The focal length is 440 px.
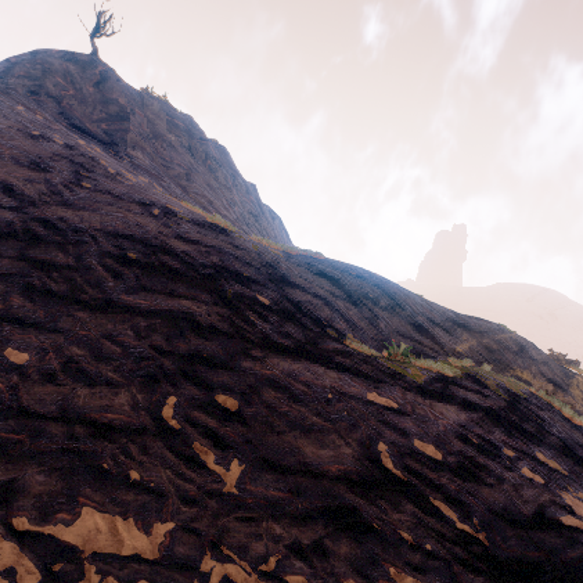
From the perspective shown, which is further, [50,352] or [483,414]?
[483,414]

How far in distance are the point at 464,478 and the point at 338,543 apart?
2.55m

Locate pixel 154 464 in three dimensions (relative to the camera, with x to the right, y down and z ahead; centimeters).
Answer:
(-153, 194, 476)

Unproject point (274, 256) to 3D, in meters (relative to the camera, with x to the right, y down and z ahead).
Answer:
(-0.50, -0.94, 12.77)

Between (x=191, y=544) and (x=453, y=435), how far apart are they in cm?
469

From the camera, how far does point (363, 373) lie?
8.16 metres

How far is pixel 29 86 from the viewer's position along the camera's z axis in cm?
2440

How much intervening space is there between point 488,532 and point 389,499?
3.92ft

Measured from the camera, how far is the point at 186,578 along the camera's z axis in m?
3.47

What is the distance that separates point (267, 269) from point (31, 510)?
27.7ft

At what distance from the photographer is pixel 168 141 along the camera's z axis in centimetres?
2960

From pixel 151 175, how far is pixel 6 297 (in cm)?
1660

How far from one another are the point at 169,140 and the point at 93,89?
5188 mm

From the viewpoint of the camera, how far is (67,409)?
528 centimetres

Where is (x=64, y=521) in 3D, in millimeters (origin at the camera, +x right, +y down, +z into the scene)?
(-2032, 2060, 3740)

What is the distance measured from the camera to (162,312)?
800cm

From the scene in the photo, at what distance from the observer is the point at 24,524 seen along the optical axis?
3611 millimetres

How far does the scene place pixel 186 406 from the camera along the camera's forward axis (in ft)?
19.4

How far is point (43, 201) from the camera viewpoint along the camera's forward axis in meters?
11.1

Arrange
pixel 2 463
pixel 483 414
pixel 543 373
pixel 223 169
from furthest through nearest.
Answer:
pixel 223 169 > pixel 543 373 > pixel 483 414 > pixel 2 463

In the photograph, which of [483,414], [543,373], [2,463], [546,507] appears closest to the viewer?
[2,463]

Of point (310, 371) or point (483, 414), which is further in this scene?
point (483, 414)
